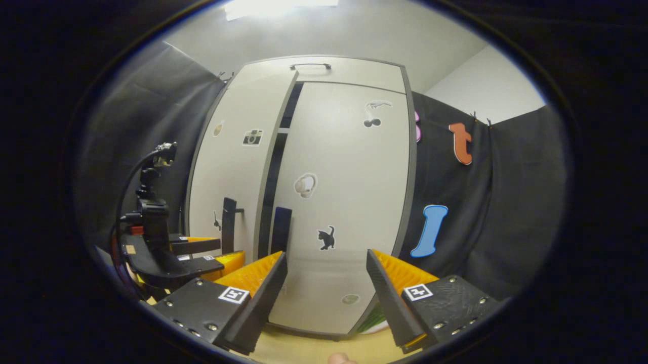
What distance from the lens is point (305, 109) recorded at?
32.3 cm

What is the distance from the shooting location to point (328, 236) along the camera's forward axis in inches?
11.84

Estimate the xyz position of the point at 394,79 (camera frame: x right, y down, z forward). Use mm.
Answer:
(183, -320, 313)

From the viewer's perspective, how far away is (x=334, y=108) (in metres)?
0.32

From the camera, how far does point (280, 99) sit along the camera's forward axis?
10.18 inches

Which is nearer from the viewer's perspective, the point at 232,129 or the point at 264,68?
the point at 232,129

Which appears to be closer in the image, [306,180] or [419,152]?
[306,180]

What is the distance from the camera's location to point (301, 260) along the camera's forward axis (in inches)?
11.87

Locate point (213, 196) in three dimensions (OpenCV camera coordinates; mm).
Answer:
(-223, 24, 270)

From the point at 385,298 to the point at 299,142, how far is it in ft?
1.04

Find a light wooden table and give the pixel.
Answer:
[304,349]

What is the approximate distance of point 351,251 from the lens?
0.29 meters

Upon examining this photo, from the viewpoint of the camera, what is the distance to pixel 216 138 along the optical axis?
28.3 centimetres

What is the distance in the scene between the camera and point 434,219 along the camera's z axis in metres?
0.62

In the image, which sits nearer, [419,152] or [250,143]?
[250,143]

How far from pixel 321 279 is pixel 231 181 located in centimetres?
28.9

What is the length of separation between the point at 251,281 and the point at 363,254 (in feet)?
0.84

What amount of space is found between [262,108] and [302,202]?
225 mm
